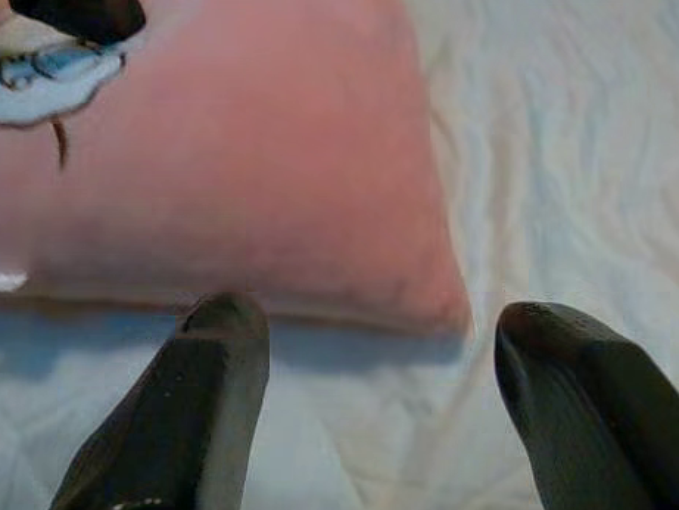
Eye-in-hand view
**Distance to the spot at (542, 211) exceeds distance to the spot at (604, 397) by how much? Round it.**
29 cm

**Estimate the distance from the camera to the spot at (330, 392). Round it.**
28 cm

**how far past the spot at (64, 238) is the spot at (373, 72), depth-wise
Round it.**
4 cm

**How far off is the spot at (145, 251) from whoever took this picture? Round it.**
23 cm

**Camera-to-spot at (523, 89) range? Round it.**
45 cm

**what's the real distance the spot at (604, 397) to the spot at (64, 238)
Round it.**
21 cm

